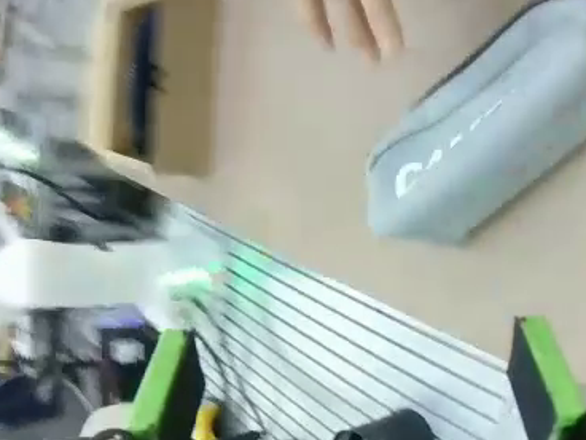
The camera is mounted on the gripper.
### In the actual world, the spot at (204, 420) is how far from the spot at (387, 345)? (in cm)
47.4

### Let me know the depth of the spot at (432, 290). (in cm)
47.3

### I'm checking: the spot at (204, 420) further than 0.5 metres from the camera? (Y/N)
Y

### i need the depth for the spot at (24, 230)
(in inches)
93.9

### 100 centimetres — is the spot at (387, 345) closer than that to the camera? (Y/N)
Y

